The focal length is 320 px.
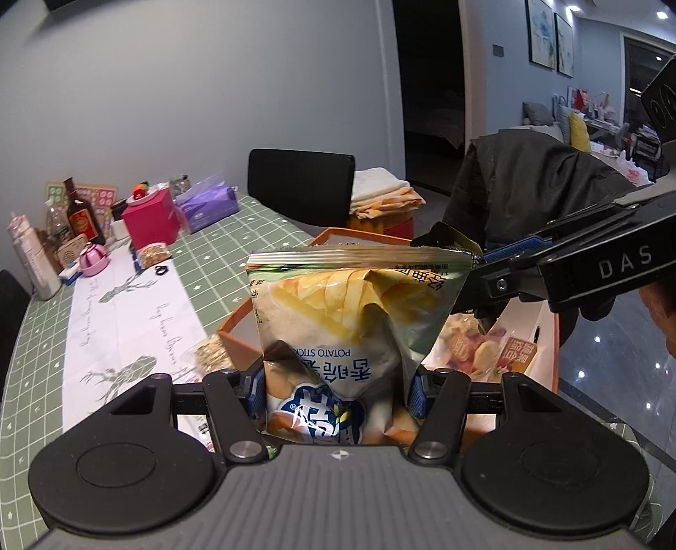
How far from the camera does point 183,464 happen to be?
0.049m

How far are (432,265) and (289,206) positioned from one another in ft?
2.605

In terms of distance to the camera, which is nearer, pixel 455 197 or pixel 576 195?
pixel 576 195

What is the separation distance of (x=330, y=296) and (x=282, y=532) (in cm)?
7.6

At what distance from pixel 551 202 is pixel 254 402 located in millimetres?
679

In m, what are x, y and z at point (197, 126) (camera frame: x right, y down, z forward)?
(-0.469, -0.517, 0.874)

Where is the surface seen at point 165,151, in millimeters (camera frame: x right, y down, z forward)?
(-566, -428, 849)

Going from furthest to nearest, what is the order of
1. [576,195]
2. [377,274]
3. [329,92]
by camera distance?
1. [329,92]
2. [576,195]
3. [377,274]

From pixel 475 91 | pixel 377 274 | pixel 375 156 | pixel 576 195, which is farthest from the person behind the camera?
pixel 475 91

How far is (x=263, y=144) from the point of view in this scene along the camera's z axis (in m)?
1.048

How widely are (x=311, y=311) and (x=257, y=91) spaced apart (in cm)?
111.1

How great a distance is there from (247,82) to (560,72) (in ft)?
11.464

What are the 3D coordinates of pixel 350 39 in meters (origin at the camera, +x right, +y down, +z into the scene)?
(0.044, -1.010, 1.017)

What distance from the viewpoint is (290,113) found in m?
1.052

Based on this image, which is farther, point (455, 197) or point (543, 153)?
point (455, 197)

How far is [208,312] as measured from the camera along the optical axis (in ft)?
1.590

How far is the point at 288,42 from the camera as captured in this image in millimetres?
898

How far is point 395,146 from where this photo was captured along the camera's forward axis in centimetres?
142.5

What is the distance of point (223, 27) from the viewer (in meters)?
0.740

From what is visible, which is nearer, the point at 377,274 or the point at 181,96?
the point at 377,274

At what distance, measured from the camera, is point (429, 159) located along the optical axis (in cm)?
314.3

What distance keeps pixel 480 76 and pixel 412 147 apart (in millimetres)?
1517

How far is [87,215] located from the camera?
0.733m
